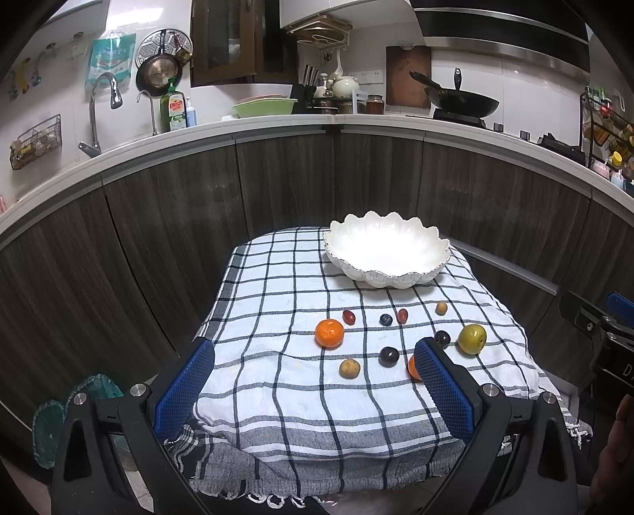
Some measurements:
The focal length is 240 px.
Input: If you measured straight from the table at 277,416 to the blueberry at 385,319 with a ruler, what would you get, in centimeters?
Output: 22.7 centimeters
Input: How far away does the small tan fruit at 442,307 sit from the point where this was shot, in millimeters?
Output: 388 millimeters
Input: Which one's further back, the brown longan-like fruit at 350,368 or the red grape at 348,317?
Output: the red grape
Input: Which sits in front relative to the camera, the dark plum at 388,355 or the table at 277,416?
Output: the table
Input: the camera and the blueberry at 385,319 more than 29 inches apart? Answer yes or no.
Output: no
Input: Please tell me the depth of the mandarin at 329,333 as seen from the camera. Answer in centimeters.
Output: 34.3 centimeters
